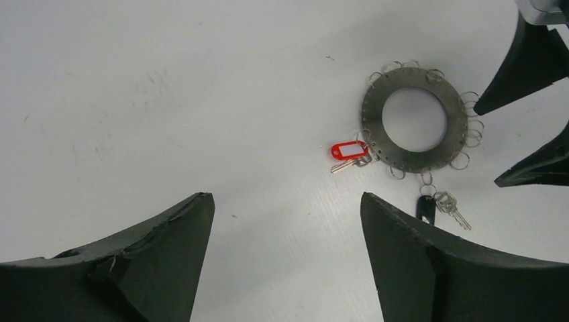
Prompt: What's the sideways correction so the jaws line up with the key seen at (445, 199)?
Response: Right by 8 in

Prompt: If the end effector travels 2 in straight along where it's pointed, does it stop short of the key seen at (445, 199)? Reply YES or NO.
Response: YES

